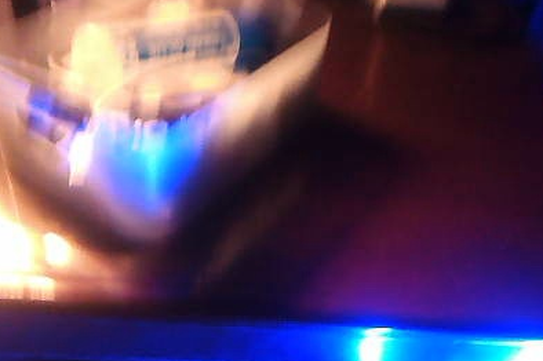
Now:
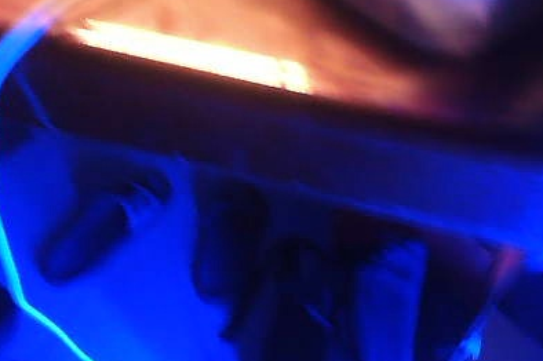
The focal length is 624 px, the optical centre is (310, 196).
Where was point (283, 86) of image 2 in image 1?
[23, 292]
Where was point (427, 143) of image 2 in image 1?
[139, 316]
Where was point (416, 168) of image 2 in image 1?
[136, 332]
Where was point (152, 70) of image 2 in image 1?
out of view
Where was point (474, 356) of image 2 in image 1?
out of view
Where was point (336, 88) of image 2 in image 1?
[66, 287]
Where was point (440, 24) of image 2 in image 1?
[138, 226]
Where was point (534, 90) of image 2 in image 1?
[209, 262]
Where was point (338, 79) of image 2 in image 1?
[67, 278]
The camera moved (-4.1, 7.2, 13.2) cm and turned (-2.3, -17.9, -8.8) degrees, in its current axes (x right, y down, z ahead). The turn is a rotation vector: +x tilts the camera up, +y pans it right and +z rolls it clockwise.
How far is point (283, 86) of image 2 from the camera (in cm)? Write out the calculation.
Match in image 1: (23, 292)
Lens distortion: small
Corrected for the turn = (23, 292) rotated by (2.3, 17.9, 8.8) degrees = (227, 232)
Disparity in y = 232 − 86 = 146 px
Pixels from centre = 232 − 196 = 36 px
Depth = (focal length × move down − pixels from centre × move ahead) ÷ disparity = (624 × 7.2 − 36 × 13.2) ÷ 146 = (4492.8 − 475.2) ÷ 146 = 4017.6 ÷ 146 = 27.5 cm
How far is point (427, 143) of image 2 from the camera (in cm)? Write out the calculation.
Match in image 1: (139, 316)
Lens distortion: small
Corrected for the turn = (139, 316) rotated by (2.3, 17.9, 8.8) degrees = (324, 274)
Disparity in y = 274 − 143 = 131 px
Pixels from centre = 274 − 196 = 78 px
Depth = (focal length × move down − pixels from centre × move ahead) ÷ disparity = (624 × 7.2 − 78 × 13.2) ÷ 131 = (4492.8 − 1029.6) ÷ 131 = 3463.2 ÷ 131 = 26.4 cm
